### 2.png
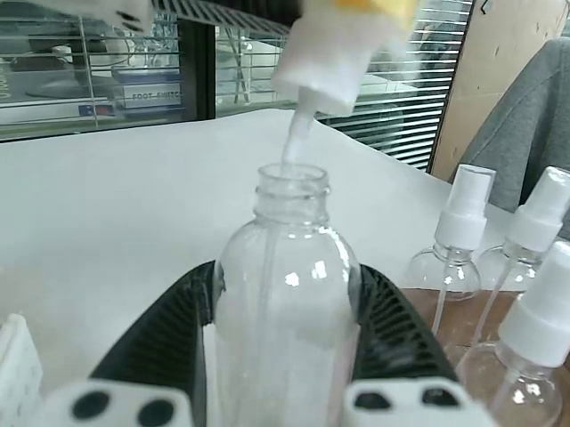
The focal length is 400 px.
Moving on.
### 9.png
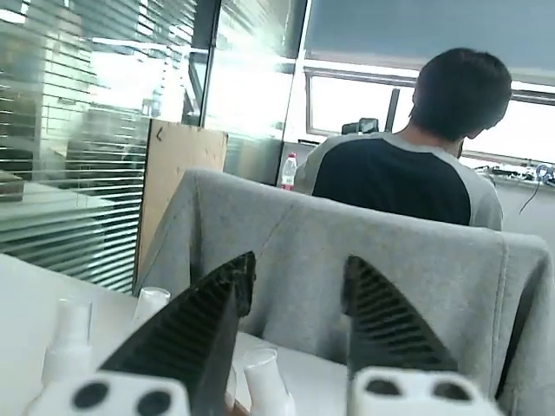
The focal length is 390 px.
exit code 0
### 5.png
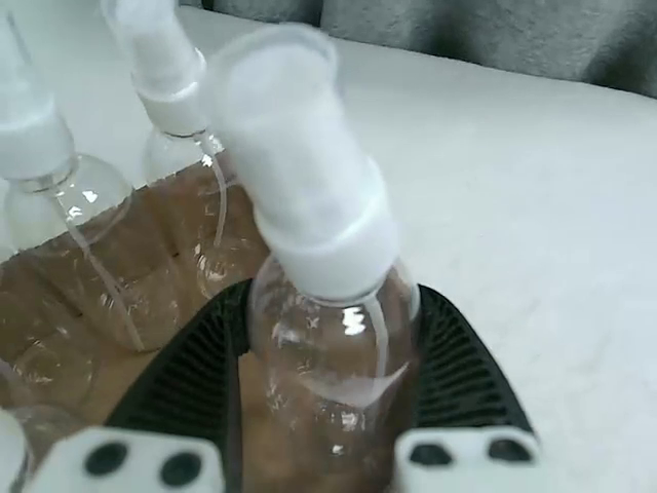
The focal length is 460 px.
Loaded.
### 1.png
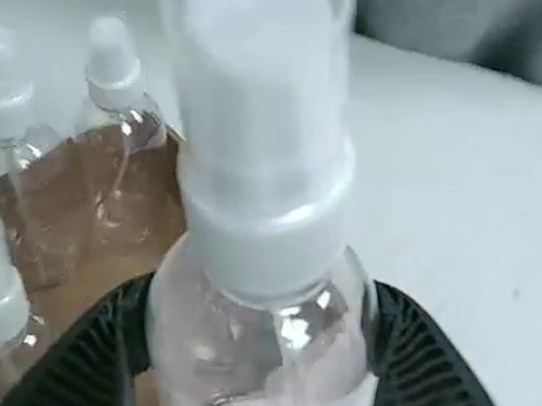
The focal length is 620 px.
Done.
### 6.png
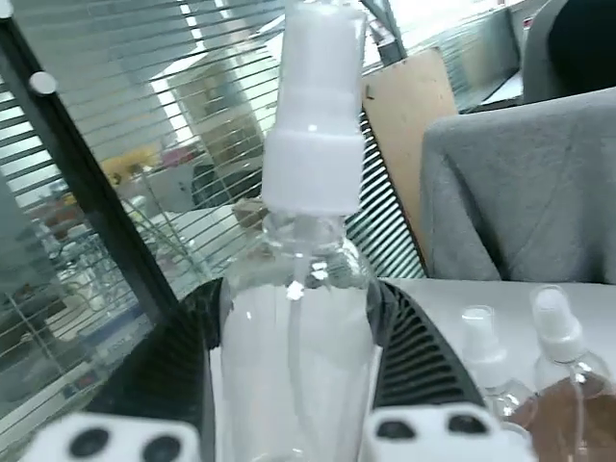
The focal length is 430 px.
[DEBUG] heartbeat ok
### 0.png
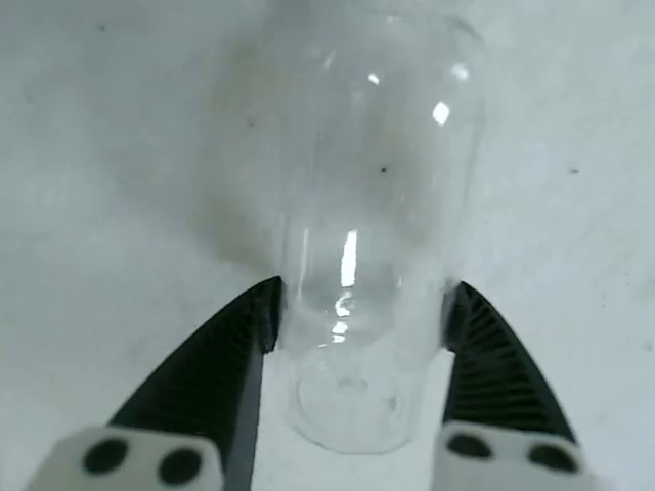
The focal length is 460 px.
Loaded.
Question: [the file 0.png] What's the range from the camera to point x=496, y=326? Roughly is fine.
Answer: Maybe 11 centimetres.

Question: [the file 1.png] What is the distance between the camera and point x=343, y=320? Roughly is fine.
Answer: Depth: 12 centimetres.

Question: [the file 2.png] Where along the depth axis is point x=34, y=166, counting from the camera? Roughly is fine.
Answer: It's about 49 centimetres away.

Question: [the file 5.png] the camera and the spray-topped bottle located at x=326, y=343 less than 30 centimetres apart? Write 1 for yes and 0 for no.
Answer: 1

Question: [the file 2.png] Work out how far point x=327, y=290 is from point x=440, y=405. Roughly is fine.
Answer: Looks like 5 centimetres.

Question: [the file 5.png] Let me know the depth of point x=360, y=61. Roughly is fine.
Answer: Maybe 39 centimetres.

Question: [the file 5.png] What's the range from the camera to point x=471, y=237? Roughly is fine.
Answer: It's roughly 28 centimetres from the lens.

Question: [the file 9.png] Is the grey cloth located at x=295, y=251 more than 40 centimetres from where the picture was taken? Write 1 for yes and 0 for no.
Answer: 1

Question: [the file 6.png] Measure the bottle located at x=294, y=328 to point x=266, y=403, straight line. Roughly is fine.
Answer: roughly 2 centimetres

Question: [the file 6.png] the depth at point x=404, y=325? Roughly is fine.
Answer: Approximately 11 centimetres.

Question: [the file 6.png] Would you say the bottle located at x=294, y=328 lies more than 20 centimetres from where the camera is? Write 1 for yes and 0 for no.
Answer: 0

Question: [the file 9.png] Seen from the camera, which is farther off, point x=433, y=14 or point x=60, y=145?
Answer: Point x=433, y=14 is more distant.

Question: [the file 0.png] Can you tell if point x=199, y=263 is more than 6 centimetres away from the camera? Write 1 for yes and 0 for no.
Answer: 1

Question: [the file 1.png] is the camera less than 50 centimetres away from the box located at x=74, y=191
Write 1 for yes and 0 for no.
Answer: 1

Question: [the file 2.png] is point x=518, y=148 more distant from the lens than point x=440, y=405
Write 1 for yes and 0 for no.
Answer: 1

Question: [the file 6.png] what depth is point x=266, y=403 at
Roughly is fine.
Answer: Somewhere near 12 centimetres.

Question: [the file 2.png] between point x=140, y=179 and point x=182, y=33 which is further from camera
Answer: Point x=182, y=33 is the more distant one.

